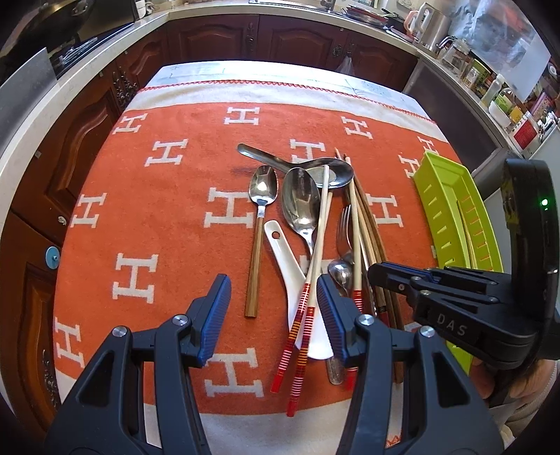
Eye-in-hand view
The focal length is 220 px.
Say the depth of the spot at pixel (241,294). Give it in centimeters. 17.1
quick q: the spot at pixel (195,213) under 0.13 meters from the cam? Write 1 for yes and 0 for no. 0
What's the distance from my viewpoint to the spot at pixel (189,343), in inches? 2.7
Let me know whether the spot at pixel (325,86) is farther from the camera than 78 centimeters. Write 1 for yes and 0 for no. 0
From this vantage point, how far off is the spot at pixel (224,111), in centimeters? 27.6
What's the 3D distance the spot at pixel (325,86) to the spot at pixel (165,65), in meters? 0.663
